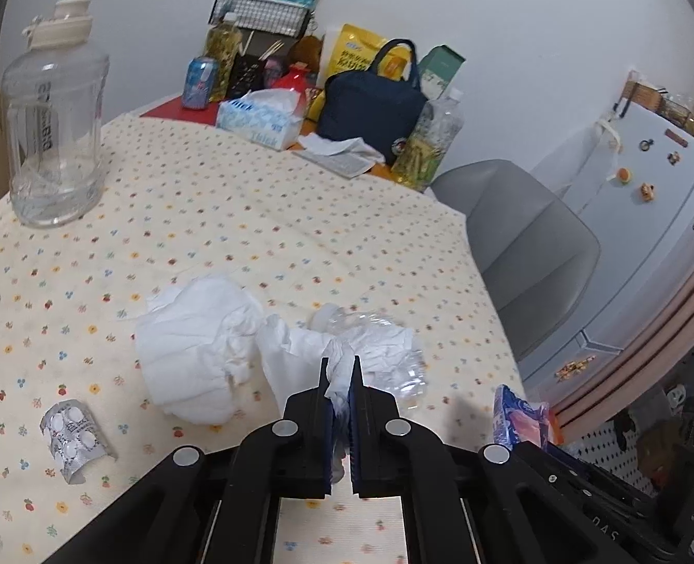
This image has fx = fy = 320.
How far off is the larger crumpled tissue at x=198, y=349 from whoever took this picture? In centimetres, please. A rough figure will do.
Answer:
About 19 centimetres.
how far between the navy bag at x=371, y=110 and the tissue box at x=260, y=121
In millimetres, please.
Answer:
About 250 millimetres.
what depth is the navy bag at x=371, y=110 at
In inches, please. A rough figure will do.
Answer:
About 24 inches.
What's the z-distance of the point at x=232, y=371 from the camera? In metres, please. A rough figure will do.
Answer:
About 0.20 metres.
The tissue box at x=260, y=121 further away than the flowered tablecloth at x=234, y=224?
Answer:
Yes.
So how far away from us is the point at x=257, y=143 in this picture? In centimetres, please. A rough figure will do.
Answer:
About 50 centimetres.
